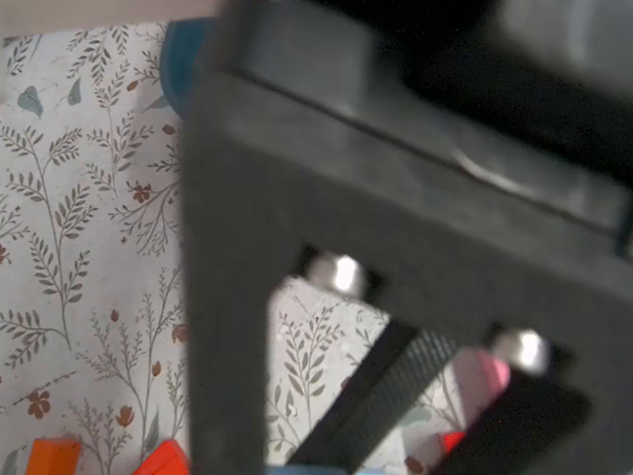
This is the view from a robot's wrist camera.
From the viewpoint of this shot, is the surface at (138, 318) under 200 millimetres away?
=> No
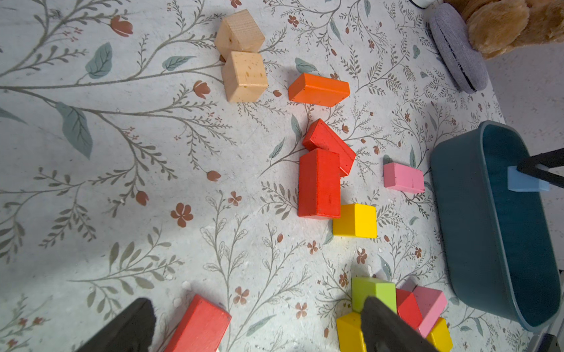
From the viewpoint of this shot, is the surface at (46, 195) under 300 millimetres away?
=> Yes
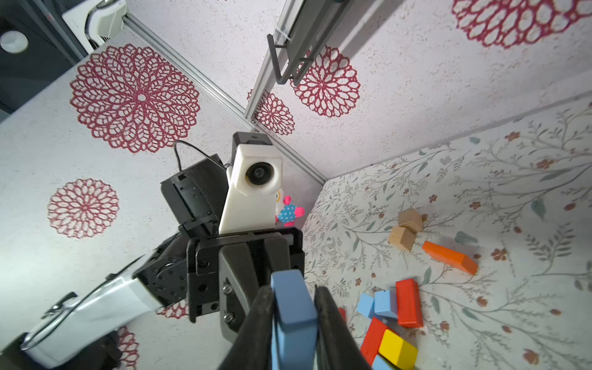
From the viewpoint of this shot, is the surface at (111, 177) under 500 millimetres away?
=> No
